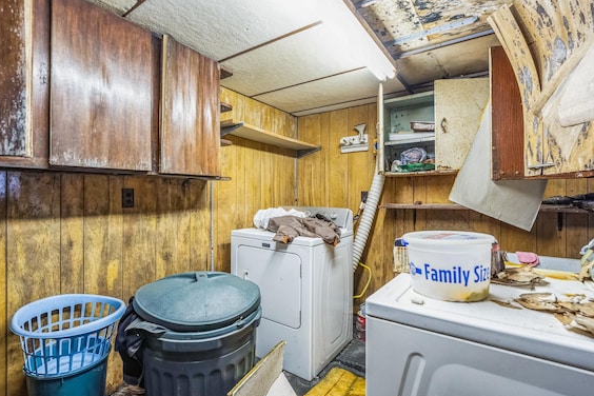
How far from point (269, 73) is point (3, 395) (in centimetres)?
245

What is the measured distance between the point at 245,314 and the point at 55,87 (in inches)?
51.9

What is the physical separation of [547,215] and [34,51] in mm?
3101

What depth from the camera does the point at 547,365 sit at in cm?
64

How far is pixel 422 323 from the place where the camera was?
785 millimetres

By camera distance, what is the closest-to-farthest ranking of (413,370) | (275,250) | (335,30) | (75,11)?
(413,370) → (75,11) → (335,30) → (275,250)

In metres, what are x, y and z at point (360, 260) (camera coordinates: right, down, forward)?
(0.63, 0.63, 2.86)

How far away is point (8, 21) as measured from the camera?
109 centimetres

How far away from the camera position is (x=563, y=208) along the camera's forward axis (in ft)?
5.82

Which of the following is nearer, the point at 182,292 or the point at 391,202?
the point at 182,292

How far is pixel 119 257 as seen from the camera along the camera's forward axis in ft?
5.92

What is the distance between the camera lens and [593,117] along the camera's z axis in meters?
0.58

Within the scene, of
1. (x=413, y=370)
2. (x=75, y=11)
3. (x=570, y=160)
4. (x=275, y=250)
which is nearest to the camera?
(x=413, y=370)

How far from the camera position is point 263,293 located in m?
2.20

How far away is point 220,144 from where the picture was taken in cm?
210

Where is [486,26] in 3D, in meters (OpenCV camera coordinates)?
(1.06, -0.96, 1.68)

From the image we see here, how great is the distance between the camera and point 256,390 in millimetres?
1351

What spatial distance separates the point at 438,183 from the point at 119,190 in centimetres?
247

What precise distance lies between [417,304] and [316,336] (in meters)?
1.41

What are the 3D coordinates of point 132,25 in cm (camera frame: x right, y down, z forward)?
(-87, -91, 154)

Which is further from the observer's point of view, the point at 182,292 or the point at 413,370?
the point at 182,292

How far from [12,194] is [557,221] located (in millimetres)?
3300

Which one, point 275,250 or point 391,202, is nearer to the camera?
point 275,250
